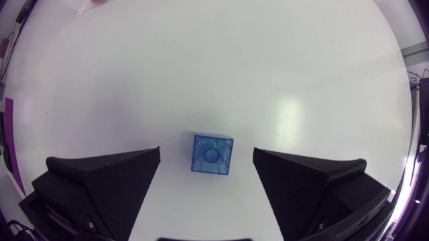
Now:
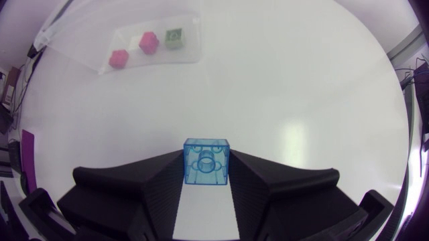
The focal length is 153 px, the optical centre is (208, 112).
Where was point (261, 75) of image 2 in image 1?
[283, 17]
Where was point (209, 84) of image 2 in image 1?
[215, 14]
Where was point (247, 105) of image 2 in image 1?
[266, 46]
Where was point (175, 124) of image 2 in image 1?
[160, 61]
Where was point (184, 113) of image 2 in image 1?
[174, 47]
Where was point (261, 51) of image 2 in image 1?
out of view
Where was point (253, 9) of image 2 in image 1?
out of view
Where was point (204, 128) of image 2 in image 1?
[203, 69]
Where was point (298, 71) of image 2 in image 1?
[325, 26]
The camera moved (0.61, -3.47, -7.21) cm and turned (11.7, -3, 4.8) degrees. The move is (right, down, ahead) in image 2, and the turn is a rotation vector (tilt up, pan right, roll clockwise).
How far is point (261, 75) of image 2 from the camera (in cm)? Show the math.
Match in image 1: (283, 17)
Lens distortion: too large to triangulate
Depth ≈ 23.5 cm
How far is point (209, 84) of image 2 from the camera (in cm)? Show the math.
Match in image 1: (215, 14)
Lens distortion: too large to triangulate
Depth ≈ 23.8 cm
